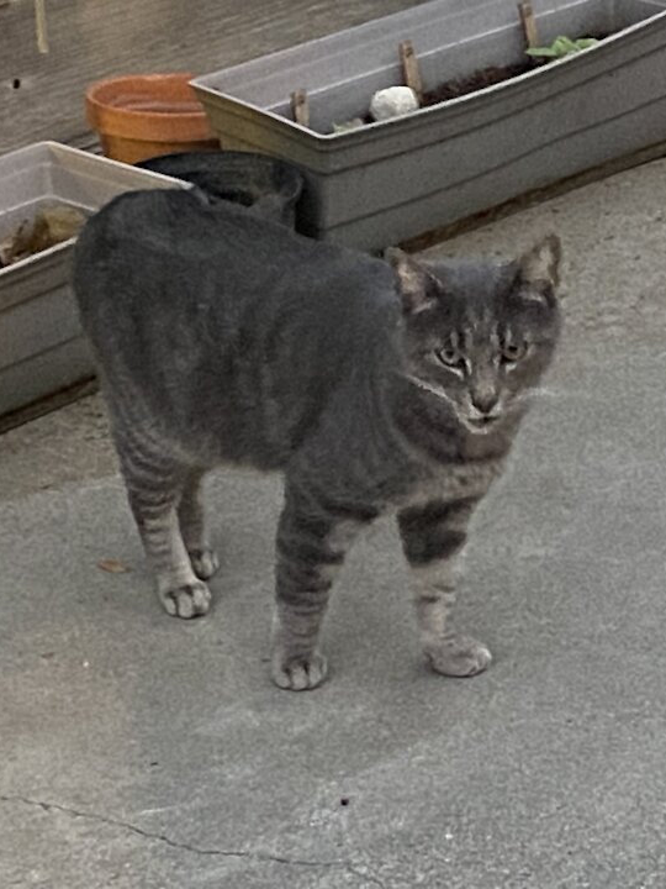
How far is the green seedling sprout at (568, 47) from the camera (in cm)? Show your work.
Opposite edges: (529, 57), (595, 37)
True span ≈ 20.8 cm
Span in the image = √((595 − 529)² + (57 − 37)²) = 69 px
Focal length ≈ 1820 px
Depth = focal length × true span ÷ span in the image = 1820 × 20.8 ÷ 69 = 548.6 cm
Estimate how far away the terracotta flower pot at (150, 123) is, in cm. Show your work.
Opposite edges: (86, 117), (207, 117)
True span ≈ 33.4 cm
Span in the image = 207 − 86 = 121 px
Depth = focal length × true span ÷ span in the image = 1820 × 33.4 ÷ 121 = 502.4 cm
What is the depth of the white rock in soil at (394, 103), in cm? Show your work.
Opposite edges: (368, 112), (418, 95)
True span ≈ 15.3 cm
Span in the image = √((418 − 368)² + (112 − 95)²) = 53 px
Depth = focal length × true span ÷ span in the image = 1820 × 15.3 ÷ 53 = 525.4 cm
